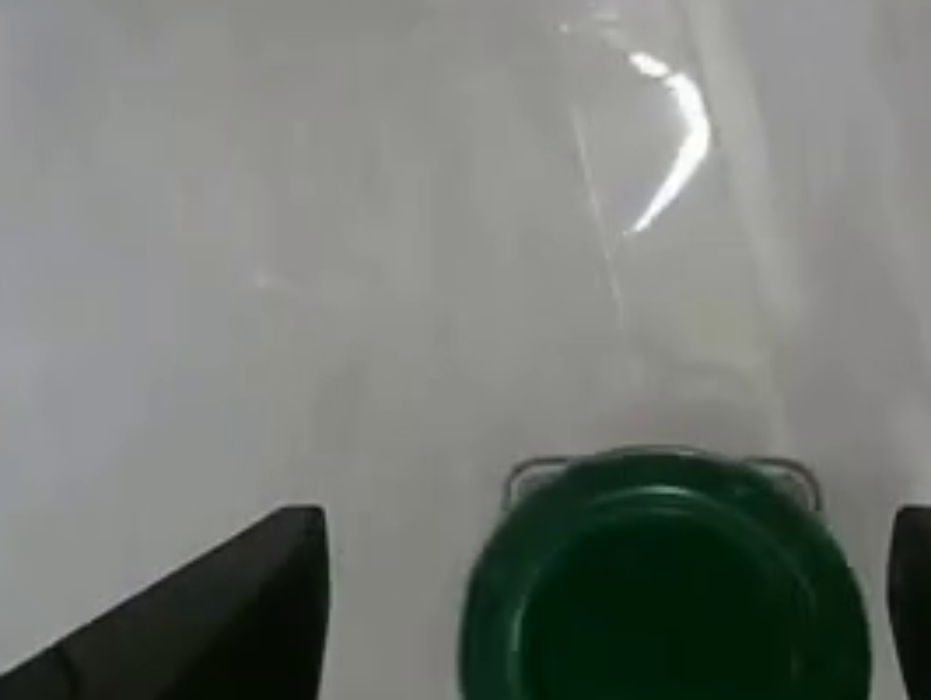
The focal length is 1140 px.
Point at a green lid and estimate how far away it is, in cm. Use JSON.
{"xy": [663, 656], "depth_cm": 11.5}
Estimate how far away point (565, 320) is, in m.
0.23
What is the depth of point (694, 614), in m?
0.12
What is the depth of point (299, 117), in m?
0.24
